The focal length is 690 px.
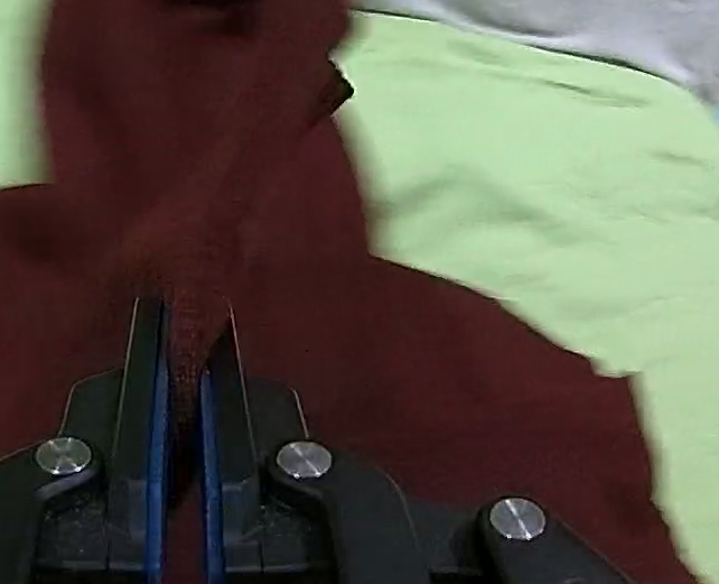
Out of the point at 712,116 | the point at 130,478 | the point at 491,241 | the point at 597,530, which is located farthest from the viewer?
the point at 712,116

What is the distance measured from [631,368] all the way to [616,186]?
19.9 centimetres

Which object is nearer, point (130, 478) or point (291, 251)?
point (130, 478)

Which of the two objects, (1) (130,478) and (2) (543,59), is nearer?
(1) (130,478)

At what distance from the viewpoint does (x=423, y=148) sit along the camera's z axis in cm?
47.4

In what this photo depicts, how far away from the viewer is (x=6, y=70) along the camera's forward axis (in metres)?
0.307

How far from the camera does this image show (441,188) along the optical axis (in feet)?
1.512

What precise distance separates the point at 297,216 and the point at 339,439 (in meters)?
0.121

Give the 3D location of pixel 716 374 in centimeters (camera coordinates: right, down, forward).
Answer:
(31.3, 8.5, 54.7)

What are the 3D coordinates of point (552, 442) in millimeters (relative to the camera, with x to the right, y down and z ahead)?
(112, 88, 382)

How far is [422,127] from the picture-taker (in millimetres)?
489

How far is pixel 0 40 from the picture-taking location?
31.2 cm

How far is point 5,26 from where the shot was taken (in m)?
0.317

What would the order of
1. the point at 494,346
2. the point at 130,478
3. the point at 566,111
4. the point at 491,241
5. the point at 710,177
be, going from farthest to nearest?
the point at 710,177
the point at 566,111
the point at 491,241
the point at 494,346
the point at 130,478

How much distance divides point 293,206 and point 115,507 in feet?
0.995

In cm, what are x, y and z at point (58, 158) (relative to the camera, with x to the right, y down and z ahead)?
(-13.6, -5.9, 28.9)

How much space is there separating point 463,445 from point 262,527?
28.9 cm

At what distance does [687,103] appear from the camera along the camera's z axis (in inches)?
32.03

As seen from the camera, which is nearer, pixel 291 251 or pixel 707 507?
pixel 291 251

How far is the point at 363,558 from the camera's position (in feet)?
0.231

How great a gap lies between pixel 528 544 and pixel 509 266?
0.401 meters

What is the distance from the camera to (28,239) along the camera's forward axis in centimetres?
26.7

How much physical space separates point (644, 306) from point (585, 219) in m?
0.088
